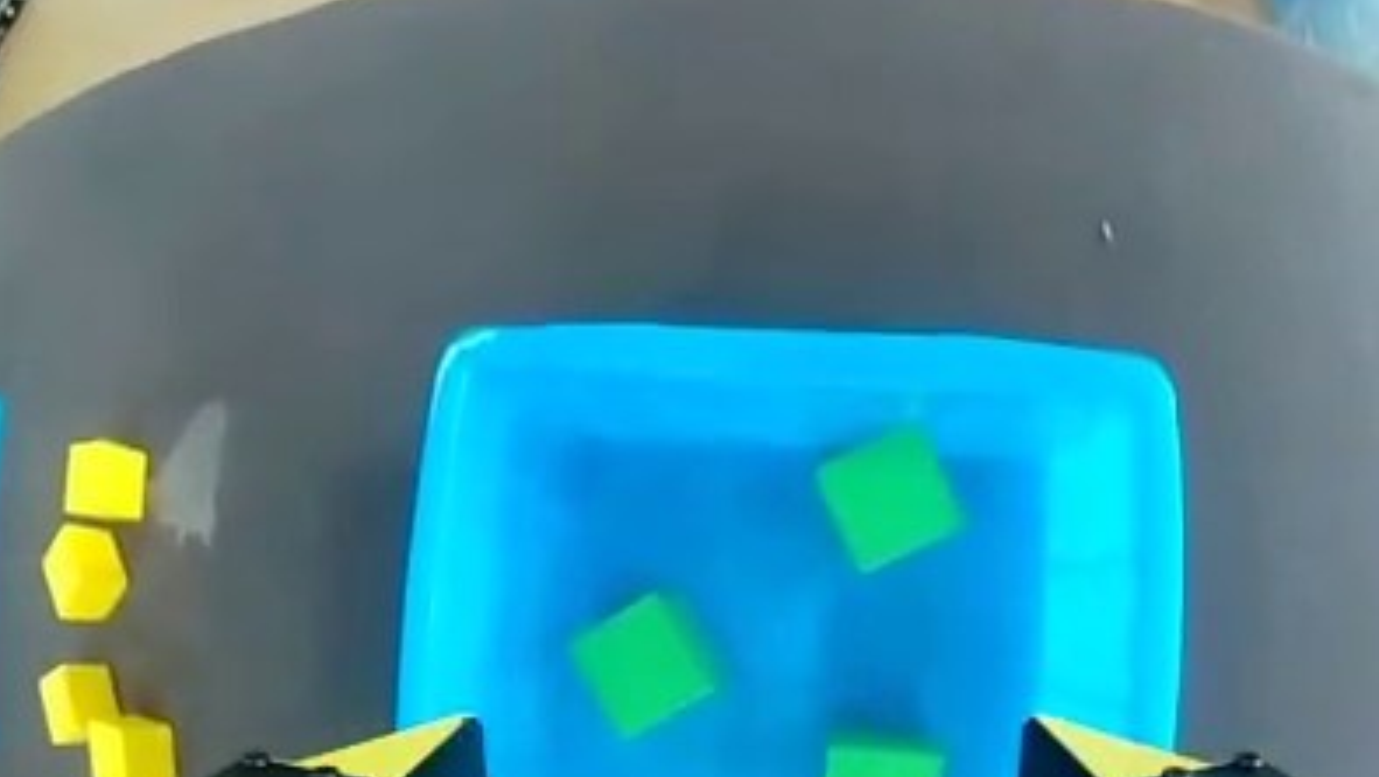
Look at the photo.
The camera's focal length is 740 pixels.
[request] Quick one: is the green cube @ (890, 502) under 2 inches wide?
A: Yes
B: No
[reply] A: Yes
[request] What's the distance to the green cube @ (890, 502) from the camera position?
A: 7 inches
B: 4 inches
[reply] A: 7 inches
